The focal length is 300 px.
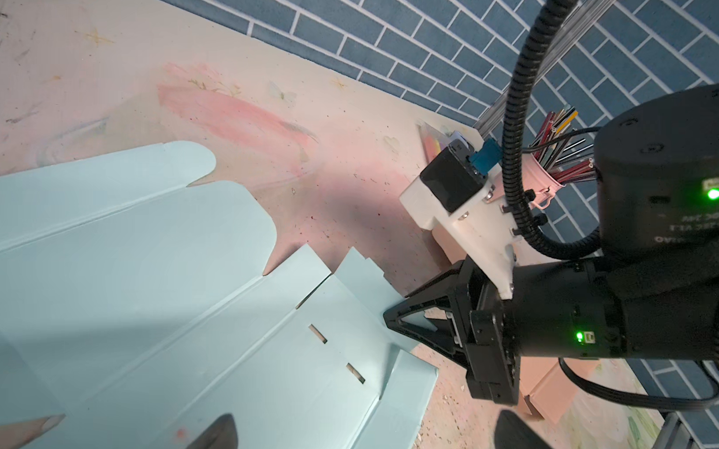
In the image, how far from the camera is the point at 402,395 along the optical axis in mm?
241

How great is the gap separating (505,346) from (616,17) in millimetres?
822

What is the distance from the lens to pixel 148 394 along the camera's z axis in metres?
0.177

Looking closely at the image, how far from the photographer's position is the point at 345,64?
2.010 ft

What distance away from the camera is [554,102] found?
0.751 meters

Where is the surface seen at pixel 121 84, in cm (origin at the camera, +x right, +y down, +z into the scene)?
(-23.3, -12.6, 30.8)

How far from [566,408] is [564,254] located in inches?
13.39

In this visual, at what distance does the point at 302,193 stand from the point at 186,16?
289 mm

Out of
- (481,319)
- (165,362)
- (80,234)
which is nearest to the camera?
(481,319)

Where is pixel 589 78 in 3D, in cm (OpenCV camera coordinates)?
(52.0, -30.4, 69.5)

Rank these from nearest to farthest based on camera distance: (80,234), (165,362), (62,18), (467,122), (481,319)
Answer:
(481,319) → (165,362) → (80,234) → (62,18) → (467,122)

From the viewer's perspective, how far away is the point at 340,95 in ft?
1.736

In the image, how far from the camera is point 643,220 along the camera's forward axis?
0.122 meters

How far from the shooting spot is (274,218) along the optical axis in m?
0.306

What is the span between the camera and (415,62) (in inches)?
26.06

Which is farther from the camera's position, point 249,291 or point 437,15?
point 437,15

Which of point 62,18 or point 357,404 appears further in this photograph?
point 62,18

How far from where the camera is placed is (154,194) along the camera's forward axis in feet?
0.843

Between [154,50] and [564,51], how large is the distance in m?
0.836

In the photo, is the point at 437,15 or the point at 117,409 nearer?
the point at 117,409

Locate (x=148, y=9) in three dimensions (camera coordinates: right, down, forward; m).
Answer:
(-0.259, -0.245, 0.395)

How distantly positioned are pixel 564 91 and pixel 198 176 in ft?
2.699

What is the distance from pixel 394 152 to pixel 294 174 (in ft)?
0.708
